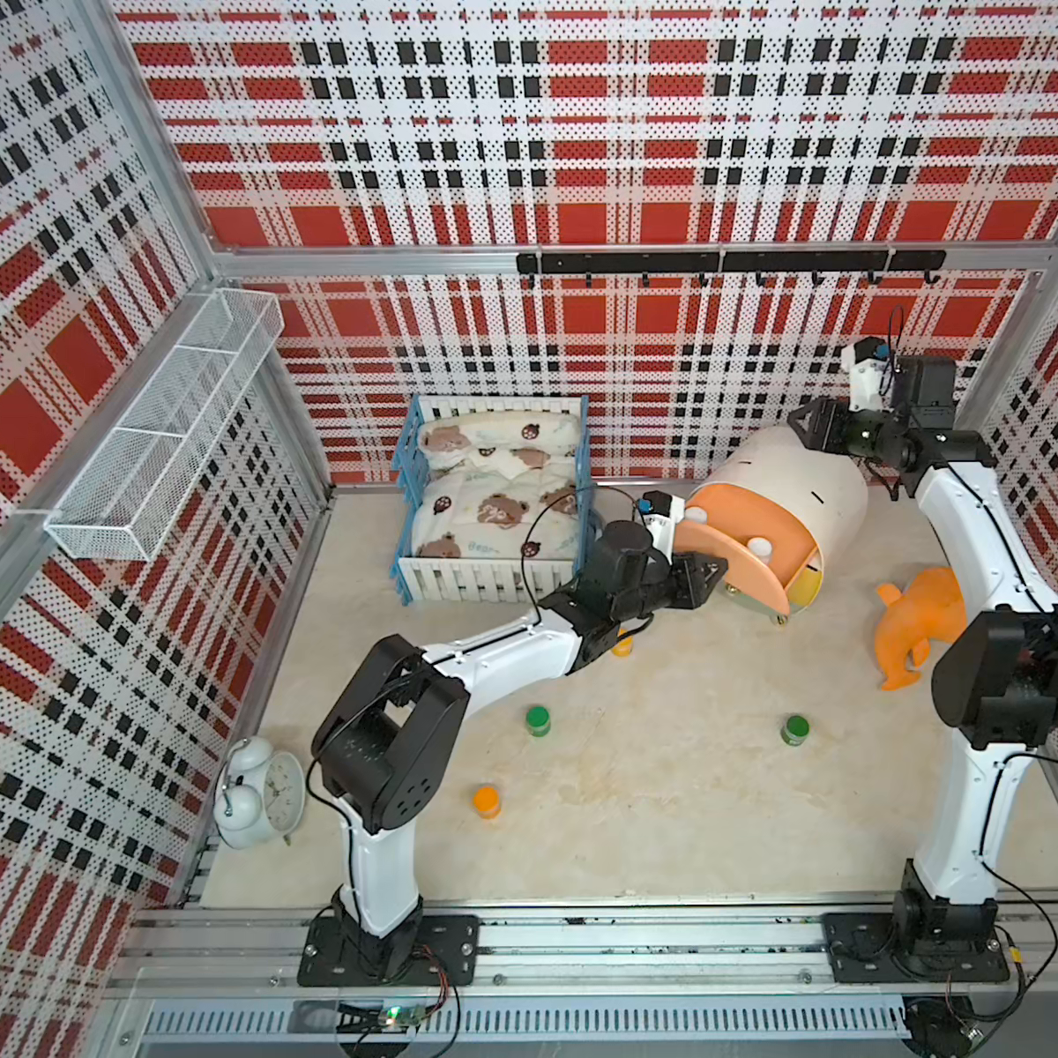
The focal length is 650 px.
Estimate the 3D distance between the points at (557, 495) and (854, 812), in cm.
64.7
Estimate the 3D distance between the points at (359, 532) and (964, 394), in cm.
110.0
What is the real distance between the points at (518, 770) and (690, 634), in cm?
33.6
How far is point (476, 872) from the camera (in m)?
0.805
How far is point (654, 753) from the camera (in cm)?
90.0
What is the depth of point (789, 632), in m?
1.033
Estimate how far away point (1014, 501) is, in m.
1.045
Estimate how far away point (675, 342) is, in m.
1.061
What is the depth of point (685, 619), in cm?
104.9
